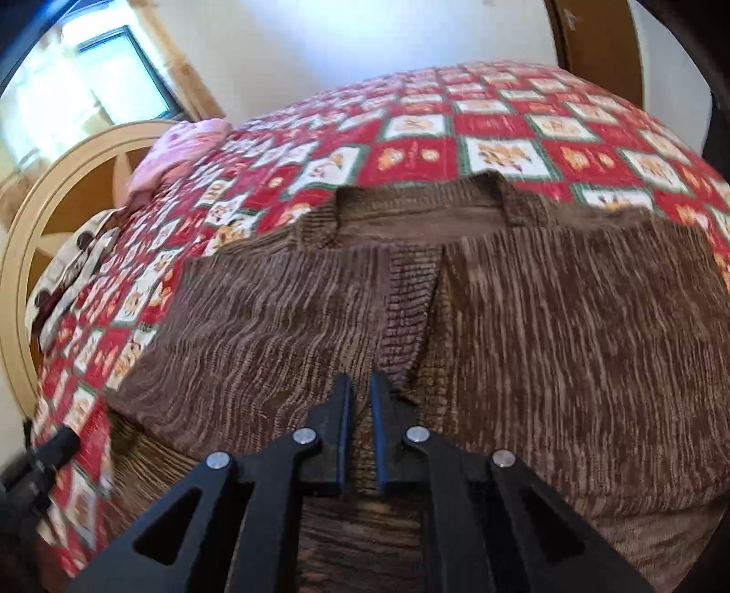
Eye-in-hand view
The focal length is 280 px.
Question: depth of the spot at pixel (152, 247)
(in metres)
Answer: 0.426

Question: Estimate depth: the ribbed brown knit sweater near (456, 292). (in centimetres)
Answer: 13.2

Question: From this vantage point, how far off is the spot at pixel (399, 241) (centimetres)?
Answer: 17.1

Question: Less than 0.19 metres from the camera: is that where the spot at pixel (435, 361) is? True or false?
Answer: true

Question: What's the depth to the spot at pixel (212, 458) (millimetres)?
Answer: 62

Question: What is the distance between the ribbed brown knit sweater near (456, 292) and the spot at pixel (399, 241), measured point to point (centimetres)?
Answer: 5.7

